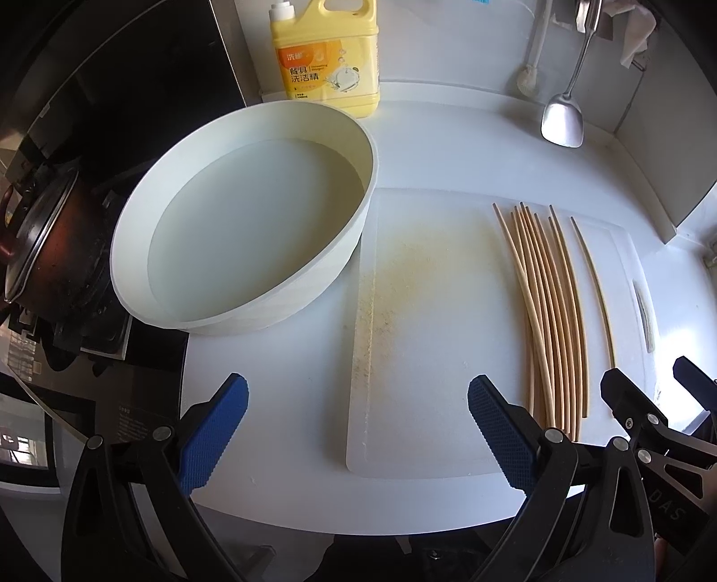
Tell me the distance from the viewpoint to the board at (x=430, y=314). Reply in plain English. Answer: The camera is 0.222 metres from the board at (x=430, y=314).
Tell me the distance from the viewpoint to the white basin at (x=242, y=215). Reply in plain English. Answer: The camera is 0.261 metres from the white basin at (x=242, y=215).
Tell me the distance from the viewpoint to the spot at pixel (x=446, y=175). Reply in plain English. Answer: The camera is 0.295 metres from the spot at pixel (x=446, y=175).
Tell me the distance from the viewpoint to the spot at pixel (x=196, y=398). Reply in plain English. Answer: The camera is 0.215 metres from the spot at pixel (x=196, y=398).
